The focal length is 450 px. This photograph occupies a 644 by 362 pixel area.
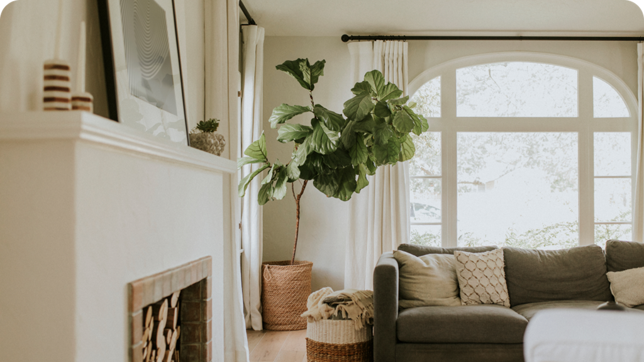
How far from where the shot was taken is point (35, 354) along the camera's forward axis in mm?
1058

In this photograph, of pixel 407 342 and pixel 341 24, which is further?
pixel 341 24

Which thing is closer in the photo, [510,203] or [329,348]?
[329,348]

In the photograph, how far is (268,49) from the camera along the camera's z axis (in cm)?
459

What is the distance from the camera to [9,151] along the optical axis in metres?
1.07

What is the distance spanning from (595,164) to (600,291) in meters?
1.95

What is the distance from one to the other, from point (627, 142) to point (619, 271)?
2055 mm

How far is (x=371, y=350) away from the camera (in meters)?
2.89

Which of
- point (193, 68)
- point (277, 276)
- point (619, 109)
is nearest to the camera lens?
point (193, 68)

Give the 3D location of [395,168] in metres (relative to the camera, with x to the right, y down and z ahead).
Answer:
(0.70, -0.12, 4.30)

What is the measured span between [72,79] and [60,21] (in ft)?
0.86

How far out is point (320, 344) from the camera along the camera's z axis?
2.82 metres

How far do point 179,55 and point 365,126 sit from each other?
146cm

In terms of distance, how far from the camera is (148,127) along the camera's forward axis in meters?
1.78

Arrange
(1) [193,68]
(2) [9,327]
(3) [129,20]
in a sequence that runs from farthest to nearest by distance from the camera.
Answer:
(1) [193,68], (3) [129,20], (2) [9,327]

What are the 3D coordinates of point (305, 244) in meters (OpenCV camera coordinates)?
(-0.17, 0.64, 4.54)

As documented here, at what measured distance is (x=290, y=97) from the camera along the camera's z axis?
15.0 ft

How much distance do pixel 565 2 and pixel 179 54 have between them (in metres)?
3.29

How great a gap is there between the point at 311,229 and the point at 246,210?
78 cm

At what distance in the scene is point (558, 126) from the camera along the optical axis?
15.1 ft

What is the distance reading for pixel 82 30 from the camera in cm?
127

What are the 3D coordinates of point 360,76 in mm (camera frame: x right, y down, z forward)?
(375, -1026, 4449)
